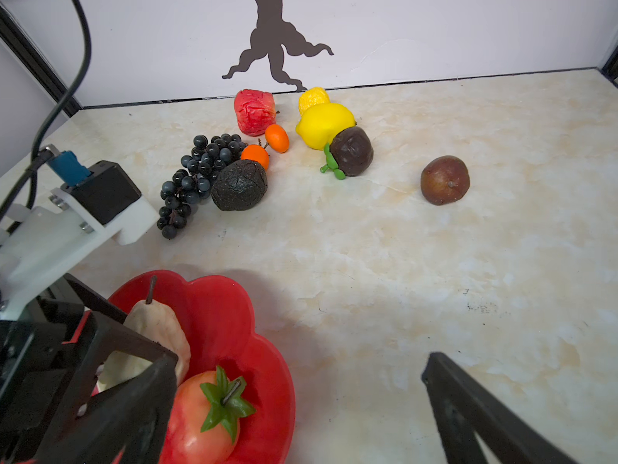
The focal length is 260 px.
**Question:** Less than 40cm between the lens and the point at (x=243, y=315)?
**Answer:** yes

